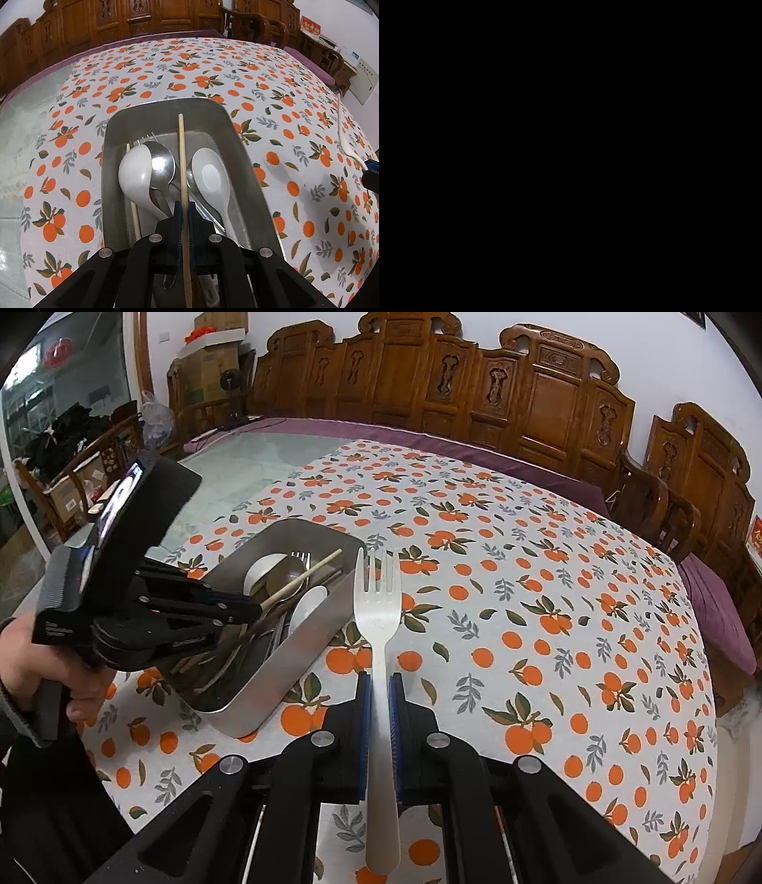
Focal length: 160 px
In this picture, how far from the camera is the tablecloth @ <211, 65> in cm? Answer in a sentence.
The tablecloth @ <211, 65> appears at a camera distance of 33.5 cm.
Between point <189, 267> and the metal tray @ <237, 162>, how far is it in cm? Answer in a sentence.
As the crow flies, the metal tray @ <237, 162> to point <189, 267> is 10.4 cm.
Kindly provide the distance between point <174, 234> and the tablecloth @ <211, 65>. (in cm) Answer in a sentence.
The vector from point <174, 234> to the tablecloth @ <211, 65> has a length of 36.1 cm.
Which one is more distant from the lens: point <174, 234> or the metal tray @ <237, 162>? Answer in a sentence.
Of point <174, 234> and the metal tray @ <237, 162>, the one with the larger depth is the metal tray @ <237, 162>.
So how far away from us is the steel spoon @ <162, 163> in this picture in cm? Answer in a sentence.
The steel spoon @ <162, 163> has a depth from the camera of 15.8 cm.
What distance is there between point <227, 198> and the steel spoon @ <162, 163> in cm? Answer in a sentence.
Point <227, 198> and the steel spoon @ <162, 163> are 7.3 cm apart.
